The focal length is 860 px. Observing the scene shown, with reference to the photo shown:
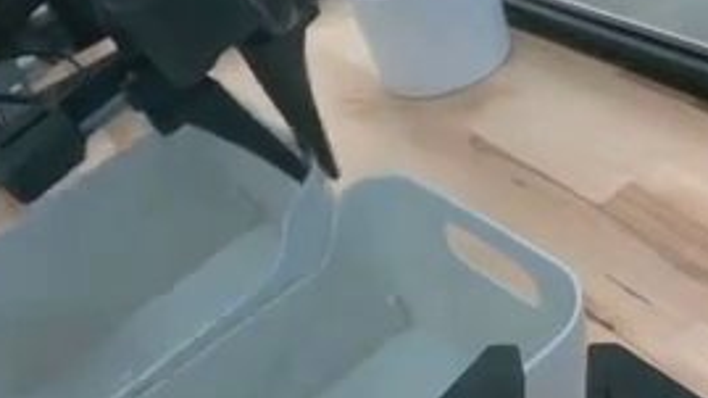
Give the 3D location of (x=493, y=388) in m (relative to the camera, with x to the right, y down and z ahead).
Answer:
(0.015, 0.020, 0.089)

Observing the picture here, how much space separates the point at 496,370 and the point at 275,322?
275mm

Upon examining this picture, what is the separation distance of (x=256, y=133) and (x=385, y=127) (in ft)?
0.720

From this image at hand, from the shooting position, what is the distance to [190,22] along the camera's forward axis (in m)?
0.295

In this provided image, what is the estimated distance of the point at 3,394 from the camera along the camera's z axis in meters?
0.443

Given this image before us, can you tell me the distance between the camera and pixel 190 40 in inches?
11.76

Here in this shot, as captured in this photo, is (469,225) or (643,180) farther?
(643,180)

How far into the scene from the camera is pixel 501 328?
0.353 m

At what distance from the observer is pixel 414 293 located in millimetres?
383

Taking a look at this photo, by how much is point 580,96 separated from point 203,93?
0.856ft

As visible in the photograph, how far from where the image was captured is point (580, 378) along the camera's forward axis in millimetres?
266

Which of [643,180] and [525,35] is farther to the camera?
[525,35]

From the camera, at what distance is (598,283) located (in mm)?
381

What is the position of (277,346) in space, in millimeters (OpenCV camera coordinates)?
(-31, 63, 368)

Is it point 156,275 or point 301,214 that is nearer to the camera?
point 301,214

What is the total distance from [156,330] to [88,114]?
0.159 m

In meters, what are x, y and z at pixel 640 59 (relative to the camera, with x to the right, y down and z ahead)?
(0.175, -0.085, 0.503)

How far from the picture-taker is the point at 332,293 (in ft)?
1.233

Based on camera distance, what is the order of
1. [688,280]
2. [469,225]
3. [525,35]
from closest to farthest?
[469,225], [688,280], [525,35]

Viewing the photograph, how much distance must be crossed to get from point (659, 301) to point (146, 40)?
232mm

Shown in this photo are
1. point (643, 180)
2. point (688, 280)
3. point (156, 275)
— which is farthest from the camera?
point (156, 275)

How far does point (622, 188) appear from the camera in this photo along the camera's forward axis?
0.427 m

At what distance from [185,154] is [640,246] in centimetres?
23.2
